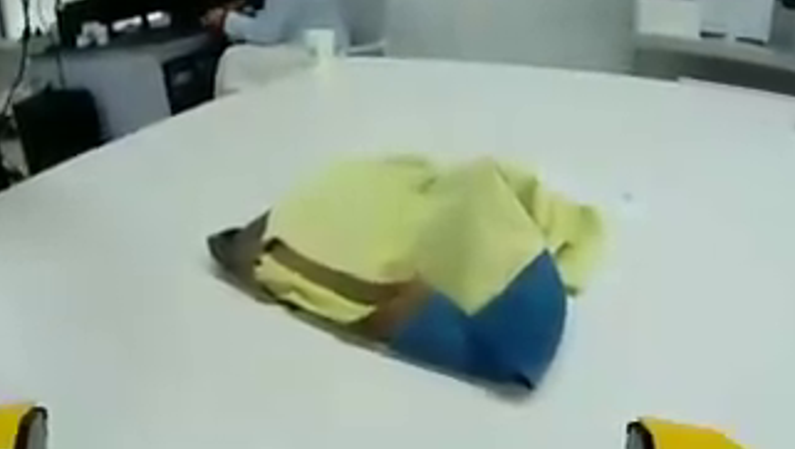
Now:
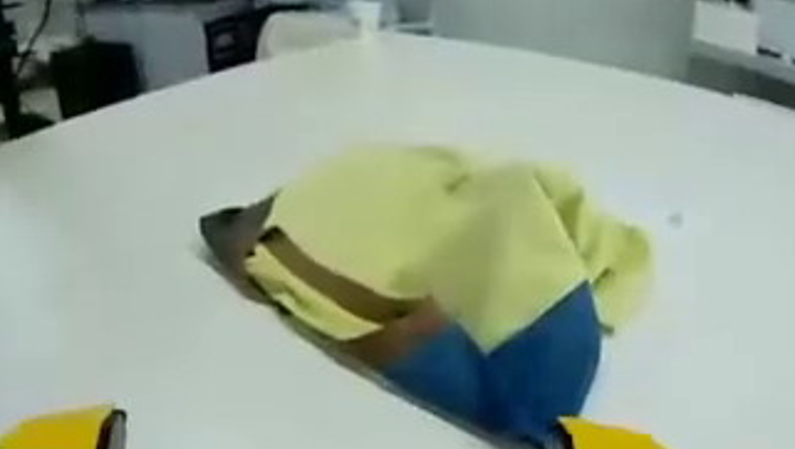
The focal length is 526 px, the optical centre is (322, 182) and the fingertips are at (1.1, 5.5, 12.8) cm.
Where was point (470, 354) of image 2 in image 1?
[457, 318]
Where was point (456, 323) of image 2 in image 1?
[443, 296]
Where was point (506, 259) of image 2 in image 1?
[477, 240]
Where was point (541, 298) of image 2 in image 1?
[510, 267]
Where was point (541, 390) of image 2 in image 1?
[520, 342]
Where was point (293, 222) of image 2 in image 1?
[289, 232]
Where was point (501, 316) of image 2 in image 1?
[479, 285]
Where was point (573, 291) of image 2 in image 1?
[536, 259]
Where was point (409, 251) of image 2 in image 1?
[394, 245]
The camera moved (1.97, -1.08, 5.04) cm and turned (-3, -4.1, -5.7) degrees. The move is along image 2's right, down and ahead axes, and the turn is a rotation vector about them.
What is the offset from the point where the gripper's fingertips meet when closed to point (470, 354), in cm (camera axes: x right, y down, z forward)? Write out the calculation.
Same point in image 1: (457, 318)
Lens distortion: small
Corrected for the turn = (457, 318) rotated by (3, 4.1, 5.7) degrees = (483, 306)
Disparity in y = 306 - 354 = -48 px
Pixels from centre = 306 - 182 = 124 px
Depth = (focal length * move down - pixels from centre * move ahead) / disparity = (526 * (-1.08) - 124 * 5.04) / (-48) = (-568.08 - 624.96) / (-48) = -1193.04 / (-48) = 24.9 cm
Right of the camera: about 7.4 cm
Down from the camera: about 8.7 cm
Offset = (right, down, depth) - fingertips = (7.4, 8.7, 24.9) - (1.1, 5.5, 12.8) = (6.3, 3.2, 12.1) cm
Between the fingers? no
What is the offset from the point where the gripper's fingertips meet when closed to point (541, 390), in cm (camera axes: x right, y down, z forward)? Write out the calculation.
Same point in image 1: (520, 342)
Lens distortion: too large to triangulate
Depth: about 21.5 cm
Right of the camera: about 10.1 cm
Down from the camera: about 9.6 cm
Offset = (right, down, depth) - fingertips = (10.1, 9.6, 21.5) - (1.1, 5.5, 12.8) = (9.0, 4.1, 8.7) cm
Between the fingers? no
